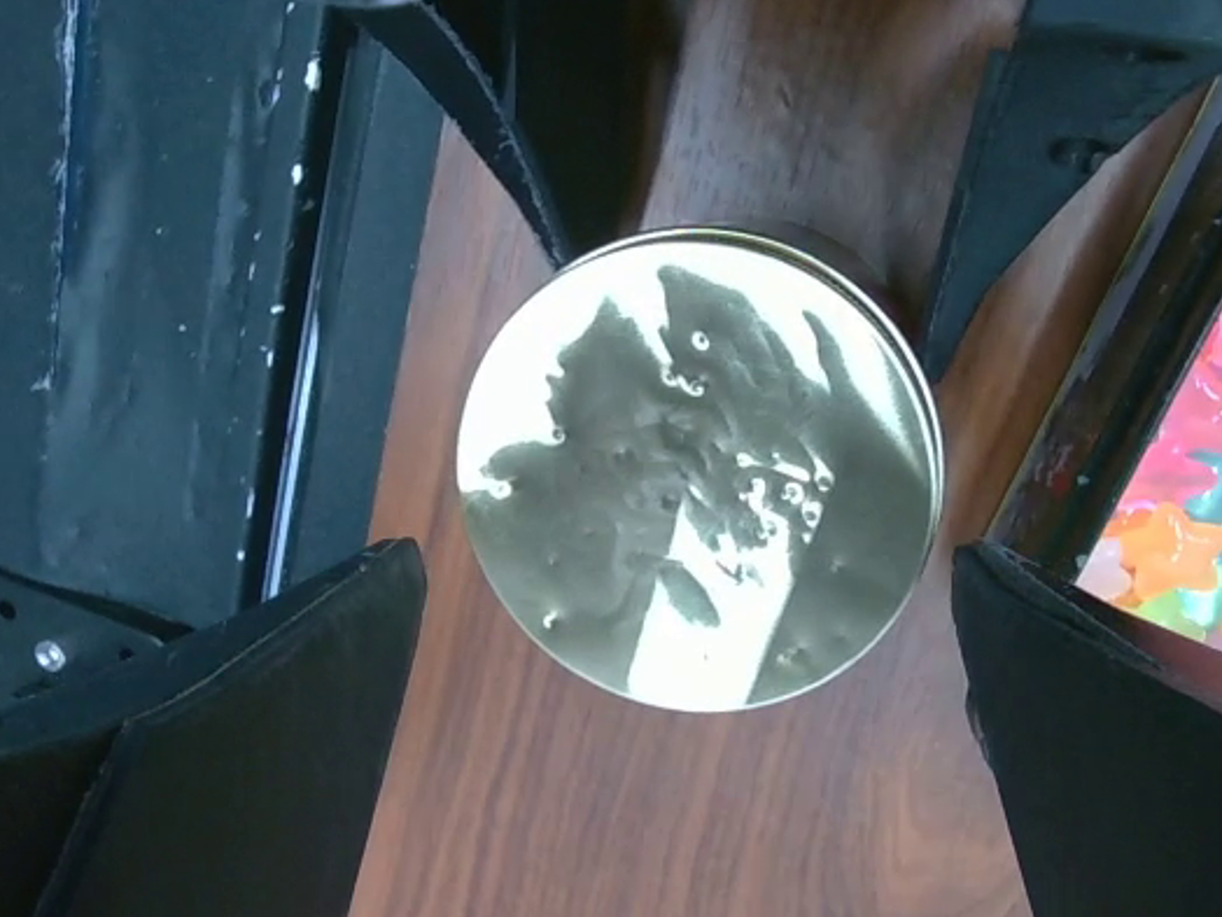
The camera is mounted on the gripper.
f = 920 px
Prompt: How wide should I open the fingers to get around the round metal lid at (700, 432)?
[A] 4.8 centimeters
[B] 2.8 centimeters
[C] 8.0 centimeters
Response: [C] 8.0 centimeters

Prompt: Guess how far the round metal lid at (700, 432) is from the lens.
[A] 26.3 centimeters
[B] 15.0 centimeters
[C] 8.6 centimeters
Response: [B] 15.0 centimeters

